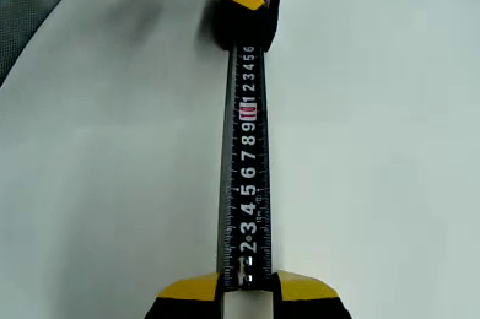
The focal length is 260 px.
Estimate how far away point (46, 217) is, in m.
0.134
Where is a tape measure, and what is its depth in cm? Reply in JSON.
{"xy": [247, 255], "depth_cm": 11.6}
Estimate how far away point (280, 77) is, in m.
0.188
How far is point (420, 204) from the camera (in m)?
0.148
